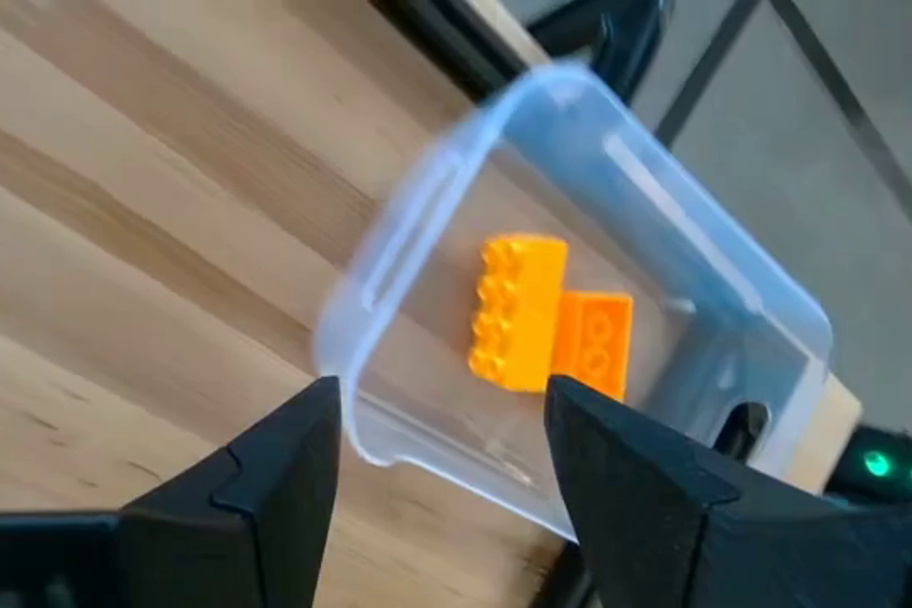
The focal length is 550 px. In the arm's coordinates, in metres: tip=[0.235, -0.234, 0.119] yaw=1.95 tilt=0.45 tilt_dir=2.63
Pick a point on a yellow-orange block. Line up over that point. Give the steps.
Yellow-orange block: pixel (514, 326)
Spot straight below the gripper: (316, 326)
Offset right in the image: about 0.076 m
Offset up in the image: about 0.001 m
Image right, in the arm's axes = (cos(yaw), sin(yaw)) = (cos(1.95), sin(1.95)) = (-0.370, 0.929)
Image up, in the arm's axes = (-sin(yaw), cos(yaw)) = (-0.929, -0.370)
Move = offset right * image right + offset up * image up = 0.076 * (-0.370, 0.929) + 0.001 * (-0.929, -0.370) = (-0.029, 0.070) m
New position = tip + move = (0.235, -0.234) + (-0.029, 0.070) = (0.206, -0.164) m
Length of the move = sqrt((-0.029)^2 + 0.070^2) = 0.076 m
Lined up before moving (within 0.02 m)? 0.076 >= 0.02, so no
